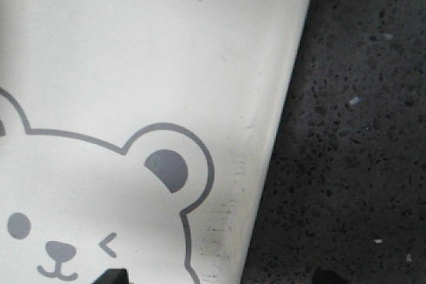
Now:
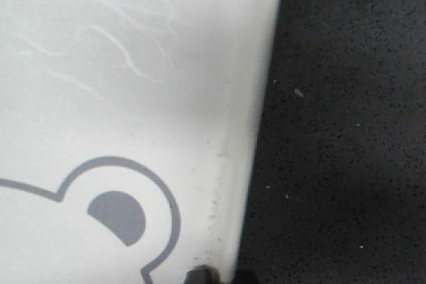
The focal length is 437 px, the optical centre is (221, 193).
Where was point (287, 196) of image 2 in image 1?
[411, 262]
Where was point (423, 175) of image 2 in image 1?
out of view
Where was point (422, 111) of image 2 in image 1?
out of view
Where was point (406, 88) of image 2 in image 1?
out of view
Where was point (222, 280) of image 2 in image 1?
on the gripper
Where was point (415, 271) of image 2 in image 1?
out of view
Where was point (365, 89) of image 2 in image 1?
out of view
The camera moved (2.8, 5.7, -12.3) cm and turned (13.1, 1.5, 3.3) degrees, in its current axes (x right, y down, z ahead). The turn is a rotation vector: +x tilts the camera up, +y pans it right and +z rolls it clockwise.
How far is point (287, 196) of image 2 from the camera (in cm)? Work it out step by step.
Match in image 1: (411, 262)
Lens distortion: small
Corrected for the turn = (411, 262) rotated by (-13.1, -1.5, -3.3) degrees = (416, 357)
Shift in y = 357 - 196 = 161 px
Pixels from centre = 357 - 193 = 164 px
Depth = (focal length * move down - pixels from centre * move ahead) / shift = (437 * 5.7 - 164 * (-12.3)) / 161 = (2490.9 - (-2017.2)) / 161 = 4508.1 / 161 = 28.0 cm
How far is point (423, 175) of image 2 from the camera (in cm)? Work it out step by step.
Match in image 1: out of view, so can't triangulate
Depth by eye ≈ 28.0 cm
